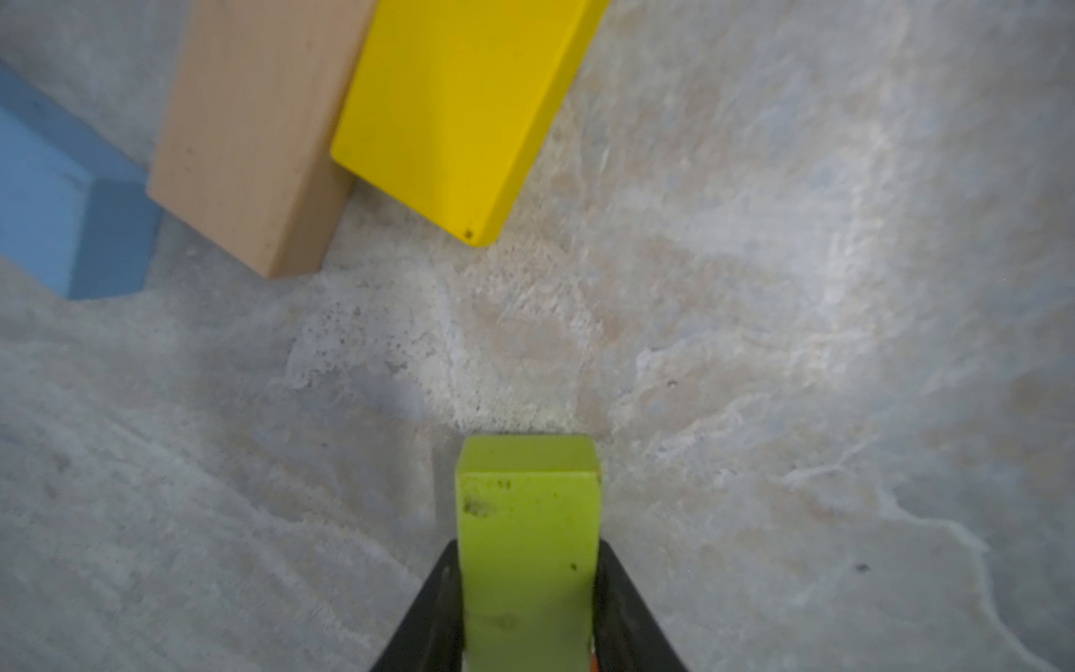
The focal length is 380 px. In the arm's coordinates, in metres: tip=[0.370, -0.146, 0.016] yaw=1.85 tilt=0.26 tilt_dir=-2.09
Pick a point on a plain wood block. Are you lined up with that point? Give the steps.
Plain wood block: at (250, 135)
Where the gripper would land: (530, 554)
Gap right in the image ≈ -0.048 m
Gap up in the image ≈ 0.090 m
Image right, in the arm's axes = (cos(yaw), sin(yaw)) = (cos(1.85), sin(1.85)) = (-0.276, 0.961)
Image up, in the arm's axes = (-sin(yaw), cos(yaw)) = (-0.961, -0.276)
Move = gap right × image right + gap up × image up = -0.048 × (-0.276, 0.961) + 0.090 × (-0.961, -0.276) = (-0.073, -0.071) m
Target = tip + move = (0.370, -0.146) + (-0.073, -0.071) = (0.297, -0.217) m
Length of the move = √((-0.073)² + (-0.071)²) = 0.102 m
Lined up (within 0.02 m)? 0.102 ≥ 0.02, so no
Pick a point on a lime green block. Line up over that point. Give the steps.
Lime green block: at (526, 511)
Where the gripper would land: (530, 554)
Gap right in the image ≈ 0.002 m
Gap up in the image ≈ 0.023 m
Image right, in the arm's axes = (cos(yaw), sin(yaw)) = (cos(1.85), sin(1.85)) = (-0.276, 0.961)
Image up, in the arm's axes = (-sin(yaw), cos(yaw)) = (-0.961, -0.276)
Move = gap right × image right + gap up × image up = 0.002 × (-0.276, 0.961) + 0.023 × (-0.961, -0.276) = (-0.023, -0.004) m
Target = tip + move = (0.370, -0.146) + (-0.023, -0.004) = (0.347, -0.150) m
Length of the move = √((-0.023)² + (-0.004)²) = 0.023 m
Lined up to begin with (within 0.02 m)? 0.023 ≥ 0.02, so no
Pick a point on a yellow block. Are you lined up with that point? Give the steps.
Yellow block: at (458, 112)
Where the gripper would land: (530, 554)
Gap right in the image ≈ -0.010 m
Gap up in the image ≈ 0.091 m
Image right, in the arm's axes = (cos(yaw), sin(yaw)) = (cos(1.85), sin(1.85)) = (-0.276, 0.961)
Image up, in the arm's axes = (-sin(yaw), cos(yaw)) = (-0.961, -0.276)
Move = gap right × image right + gap up × image up = -0.010 × (-0.276, 0.961) + 0.091 × (-0.961, -0.276) = (-0.085, -0.035) m
Target = tip + move = (0.370, -0.146) + (-0.085, -0.035) = (0.285, -0.181) m
Length of the move = √((-0.085)² + (-0.035)²) = 0.092 m
Lined up (within 0.02 m)? 0.092 ≥ 0.02, so no
